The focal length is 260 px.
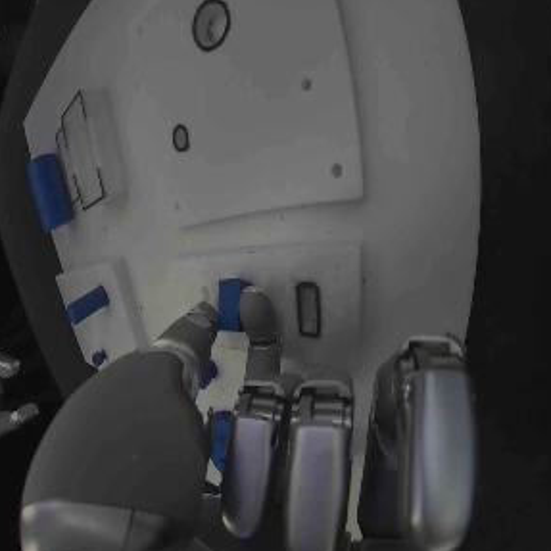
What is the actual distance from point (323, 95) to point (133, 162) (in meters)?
0.13

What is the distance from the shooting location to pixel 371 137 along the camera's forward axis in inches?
4.23

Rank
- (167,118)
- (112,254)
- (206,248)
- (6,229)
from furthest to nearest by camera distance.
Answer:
(6,229) > (112,254) > (206,248) > (167,118)

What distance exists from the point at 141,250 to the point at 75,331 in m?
0.18

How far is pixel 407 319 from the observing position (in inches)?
4.75

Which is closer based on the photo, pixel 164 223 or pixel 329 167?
pixel 329 167

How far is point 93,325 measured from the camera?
0.23 meters

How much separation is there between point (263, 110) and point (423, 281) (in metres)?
0.09

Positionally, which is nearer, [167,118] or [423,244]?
[423,244]

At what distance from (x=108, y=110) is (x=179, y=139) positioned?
79 mm

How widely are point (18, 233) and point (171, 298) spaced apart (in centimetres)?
41.0

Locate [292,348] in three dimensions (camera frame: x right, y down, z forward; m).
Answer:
(0.010, 0.032, 0.143)

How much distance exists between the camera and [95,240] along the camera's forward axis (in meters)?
0.21

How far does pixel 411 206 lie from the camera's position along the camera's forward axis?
0.355 feet

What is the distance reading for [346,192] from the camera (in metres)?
0.11

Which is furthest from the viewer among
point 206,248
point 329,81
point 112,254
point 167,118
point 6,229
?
point 6,229

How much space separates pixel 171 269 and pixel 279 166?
0.09m

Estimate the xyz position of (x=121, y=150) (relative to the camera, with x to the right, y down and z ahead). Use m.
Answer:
(-0.105, -0.078, 0.163)

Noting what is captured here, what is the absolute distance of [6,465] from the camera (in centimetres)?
37.9

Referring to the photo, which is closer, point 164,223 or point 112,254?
point 164,223

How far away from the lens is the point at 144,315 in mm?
205

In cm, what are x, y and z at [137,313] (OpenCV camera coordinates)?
(-12.1, 2.4, 20.6)

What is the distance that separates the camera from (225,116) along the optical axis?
4.76 inches
